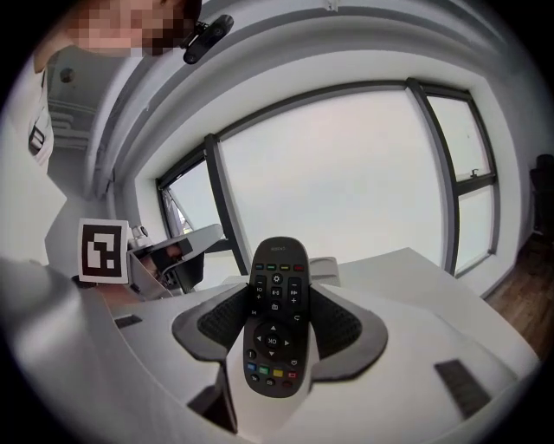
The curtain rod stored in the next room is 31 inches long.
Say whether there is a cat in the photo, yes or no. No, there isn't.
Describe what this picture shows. A fisheye view shows a gripper's two jaws around a dark remote control above a white surface, with large windows and a person partly visible in the background.
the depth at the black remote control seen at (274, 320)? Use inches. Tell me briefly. Maybe 3.7 inches.
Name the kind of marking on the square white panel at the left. A black-and-white fiducial marker
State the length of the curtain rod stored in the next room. 31 inches
